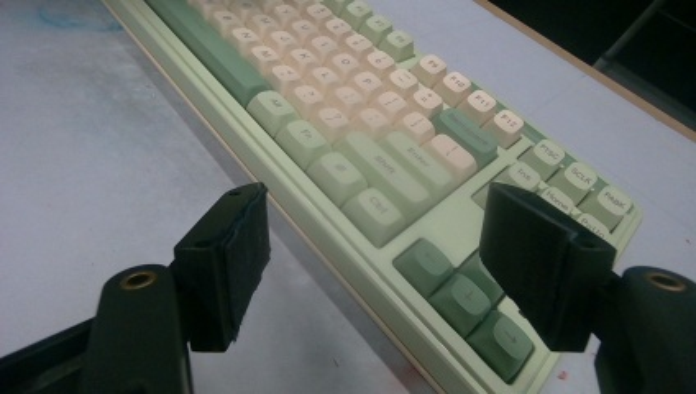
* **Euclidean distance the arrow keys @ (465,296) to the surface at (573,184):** 9.6 centimeters.
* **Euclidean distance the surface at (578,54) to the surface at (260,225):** 175.3 centimeters.
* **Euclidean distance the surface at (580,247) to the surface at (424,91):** 14.6 centimeters.
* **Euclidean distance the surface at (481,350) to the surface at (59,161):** 18.6 centimeters.
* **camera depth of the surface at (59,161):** 15.2 centimeters.
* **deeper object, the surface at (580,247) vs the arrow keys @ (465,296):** The arrow keys @ (465,296).
